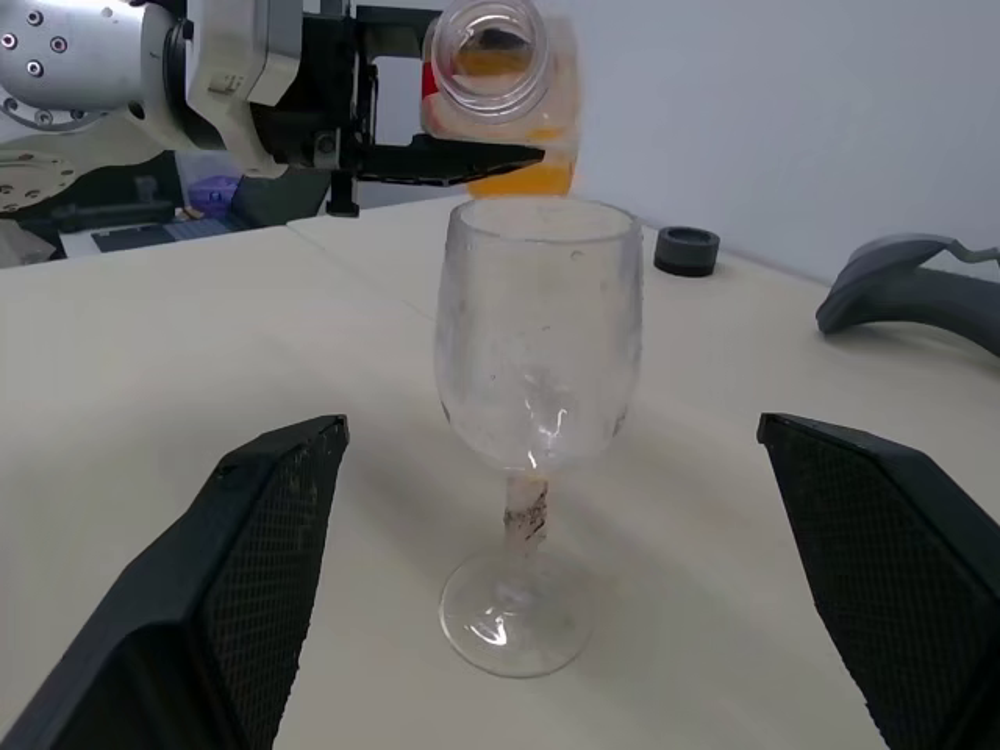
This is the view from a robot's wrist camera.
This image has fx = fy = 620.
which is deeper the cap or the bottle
the cap
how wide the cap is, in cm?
6.1 cm
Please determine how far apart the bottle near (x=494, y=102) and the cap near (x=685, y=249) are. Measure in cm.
44.8 cm
